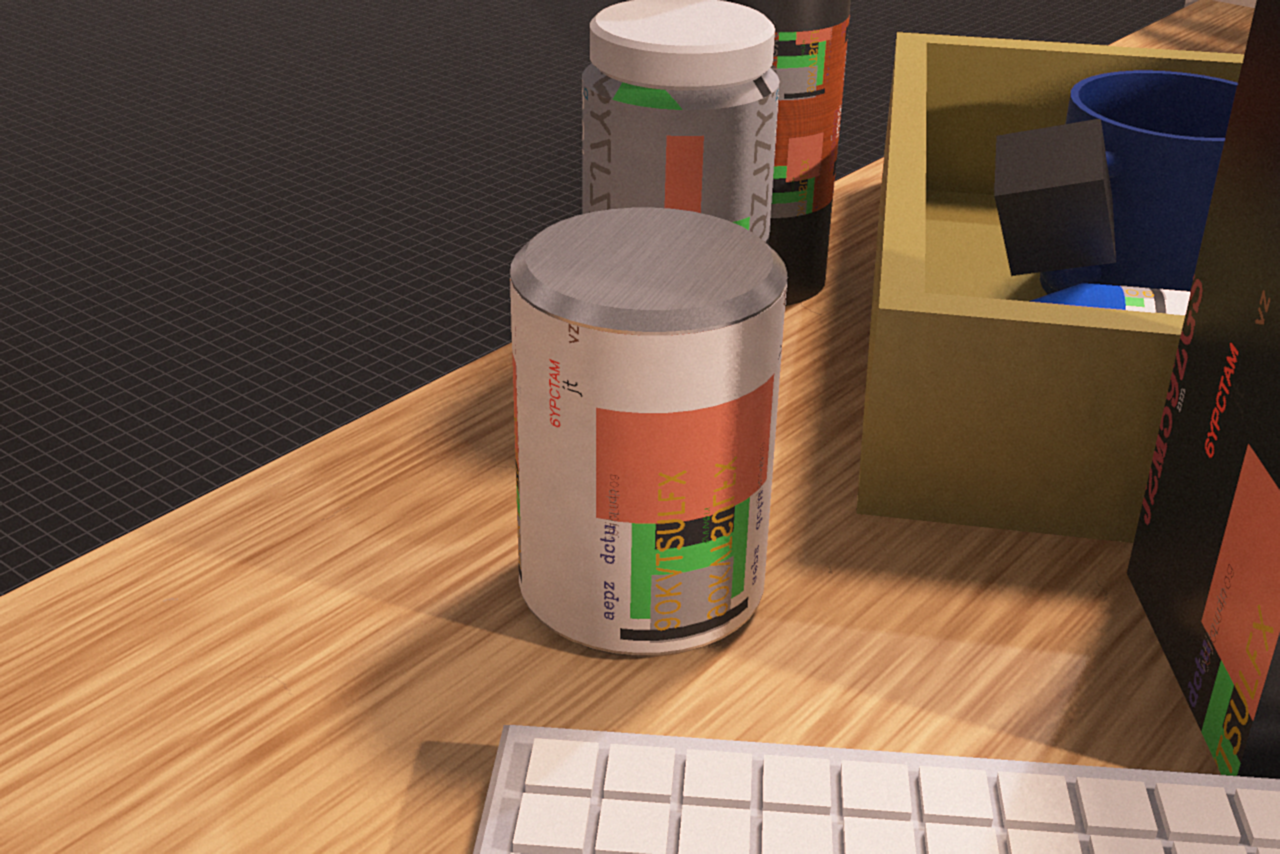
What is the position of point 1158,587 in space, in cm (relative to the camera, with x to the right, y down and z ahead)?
(15.1, 4.7, 43.7)

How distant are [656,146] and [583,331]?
0.146 m

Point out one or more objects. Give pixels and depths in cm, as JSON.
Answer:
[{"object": "can", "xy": [645, 426], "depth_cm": 38.4}]

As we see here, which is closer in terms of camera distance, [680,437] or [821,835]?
[821,835]

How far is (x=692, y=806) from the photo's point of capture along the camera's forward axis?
354 millimetres

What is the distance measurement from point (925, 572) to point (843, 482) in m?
0.054

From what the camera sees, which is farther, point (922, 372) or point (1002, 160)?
point (1002, 160)

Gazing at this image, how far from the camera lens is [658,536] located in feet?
1.317

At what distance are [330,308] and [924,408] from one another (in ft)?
5.188

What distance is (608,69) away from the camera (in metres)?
0.501

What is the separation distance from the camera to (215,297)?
1.985 m

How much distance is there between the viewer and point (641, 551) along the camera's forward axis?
40.4 cm

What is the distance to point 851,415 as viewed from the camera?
548mm

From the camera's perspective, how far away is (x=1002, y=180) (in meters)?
0.528

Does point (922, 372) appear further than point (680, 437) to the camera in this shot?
Yes

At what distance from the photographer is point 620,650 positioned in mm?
422

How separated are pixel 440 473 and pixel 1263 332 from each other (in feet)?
0.869

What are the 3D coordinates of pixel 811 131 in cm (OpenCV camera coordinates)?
(6.7, -11.6, 58.9)
